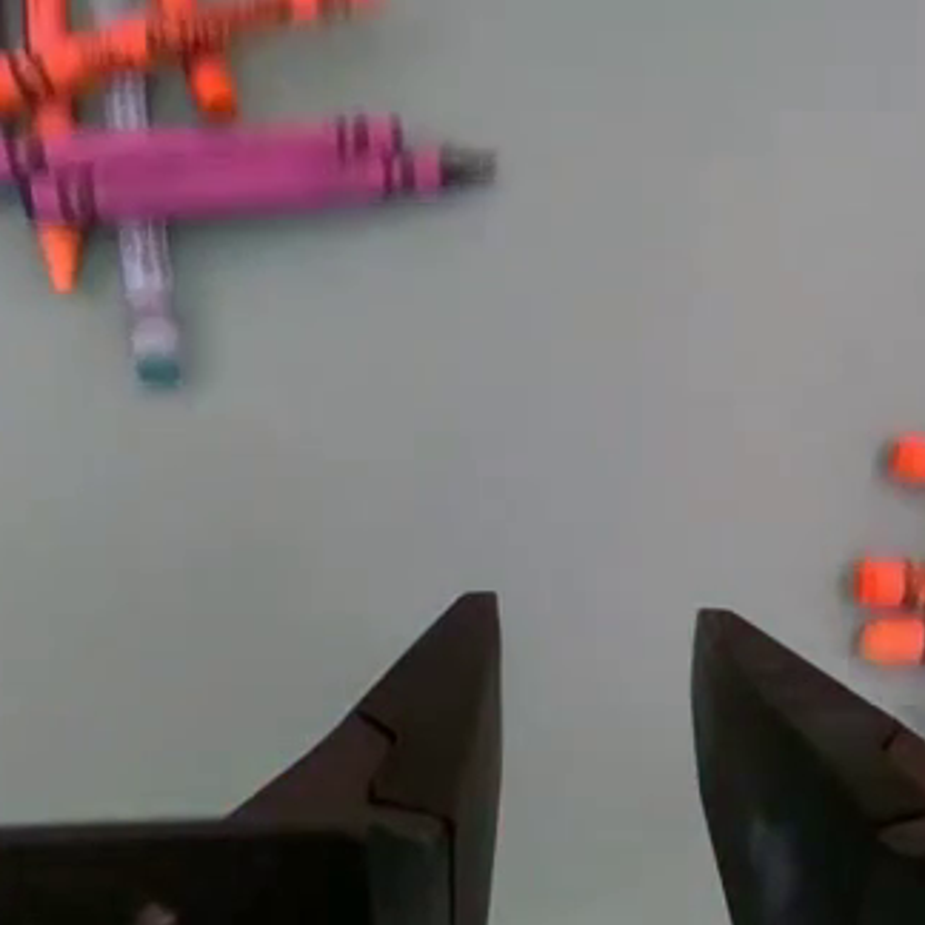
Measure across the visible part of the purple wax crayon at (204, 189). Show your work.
Real size ≈ 8.7 cm
Edges: (24, 200), (491, 174)
Apparent size = √((491 − 24)² + (200 − 174)²) = 468 px
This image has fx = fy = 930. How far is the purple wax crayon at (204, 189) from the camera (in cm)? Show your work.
Distance = focal length × real size ÷ apparent size = 930 × 8.7 ÷ 468 = 17.3 cm
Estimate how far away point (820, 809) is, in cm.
7.3
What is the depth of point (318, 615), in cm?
16.2
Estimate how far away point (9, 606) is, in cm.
15.8
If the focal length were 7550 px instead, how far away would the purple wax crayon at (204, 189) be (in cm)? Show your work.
Distance = focal length × real size ÷ apparent size = 7550 × 8.7 ÷ 468 = 140.4 cm
